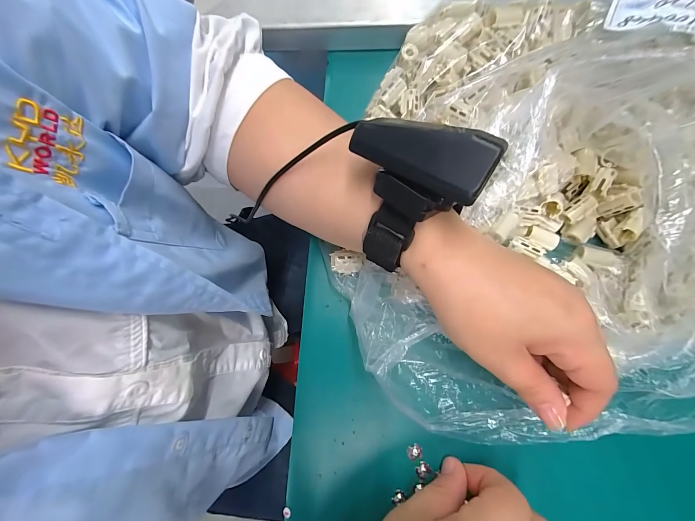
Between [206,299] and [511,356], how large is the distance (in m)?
0.192

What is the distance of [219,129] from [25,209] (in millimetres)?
115

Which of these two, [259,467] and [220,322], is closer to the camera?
[220,322]

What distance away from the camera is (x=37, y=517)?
0.129 m

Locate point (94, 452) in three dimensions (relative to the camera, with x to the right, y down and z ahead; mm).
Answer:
(-126, 96, 148)

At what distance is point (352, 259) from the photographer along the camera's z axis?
0.729ft

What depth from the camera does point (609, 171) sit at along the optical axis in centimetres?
21.6

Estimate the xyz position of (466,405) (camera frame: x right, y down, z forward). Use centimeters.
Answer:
(8.4, 10.2, 20.8)

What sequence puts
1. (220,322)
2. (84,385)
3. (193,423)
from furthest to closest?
(220,322)
(193,423)
(84,385)

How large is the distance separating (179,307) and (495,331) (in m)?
0.187

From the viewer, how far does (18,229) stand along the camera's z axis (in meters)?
0.122

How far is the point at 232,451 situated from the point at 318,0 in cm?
40.3

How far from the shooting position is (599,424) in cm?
18.7

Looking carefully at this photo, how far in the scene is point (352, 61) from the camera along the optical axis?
29.2cm

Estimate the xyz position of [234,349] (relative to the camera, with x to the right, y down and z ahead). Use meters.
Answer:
(-0.105, 0.083, 0.276)

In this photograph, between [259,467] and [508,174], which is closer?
[508,174]

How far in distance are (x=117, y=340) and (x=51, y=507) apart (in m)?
0.073

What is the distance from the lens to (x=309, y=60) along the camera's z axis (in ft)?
0.958

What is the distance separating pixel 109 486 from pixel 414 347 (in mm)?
187

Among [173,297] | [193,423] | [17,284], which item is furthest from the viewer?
[193,423]

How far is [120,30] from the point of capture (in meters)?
0.162

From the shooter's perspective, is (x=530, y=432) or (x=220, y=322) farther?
(x=220, y=322)

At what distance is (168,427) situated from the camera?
0.182 m
